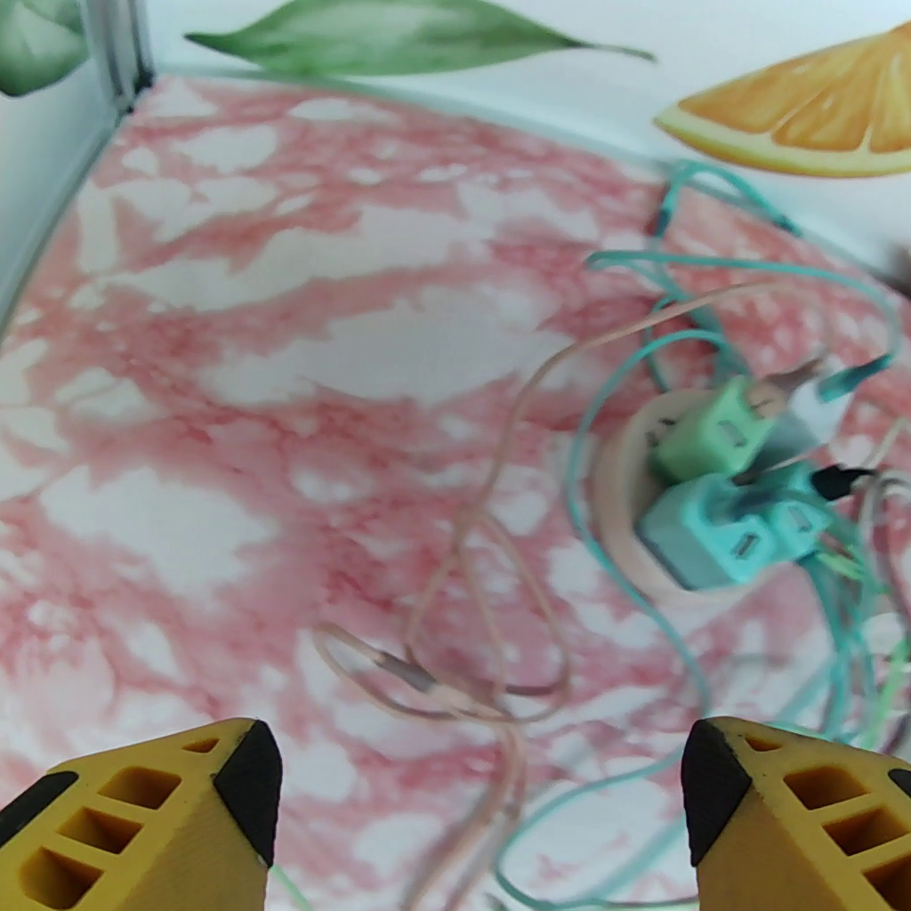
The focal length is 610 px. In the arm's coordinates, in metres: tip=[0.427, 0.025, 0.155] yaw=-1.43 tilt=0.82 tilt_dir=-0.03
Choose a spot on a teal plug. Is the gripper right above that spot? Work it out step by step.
Teal plug: pixel (689, 529)
Going straight down, the gripper lands at: (377, 687)
Offset right in the picture ≈ 0.101 m
Offset up in the picture ≈ 0.054 m
Picture right, in the arm's axes = (cos(yaw), sin(yaw)) = (cos(-1.43), sin(-1.43)) = (0.140, -0.990)
Picture up, in the arm's axes = (-sin(yaw), cos(yaw)) = (0.990, 0.140)
Move = offset right × picture right + offset up × picture up = 0.101 × (0.140, -0.990) + 0.054 × (0.990, 0.140) = (0.068, -0.092) m
New position = tip + move = (0.427, 0.025) + (0.068, -0.092) = (0.495, -0.067) m
Length of the move = √(0.068² + (-0.092)²) = 0.114 m
Lined up (within 0.02 m)? 0.114 ≥ 0.02, so no
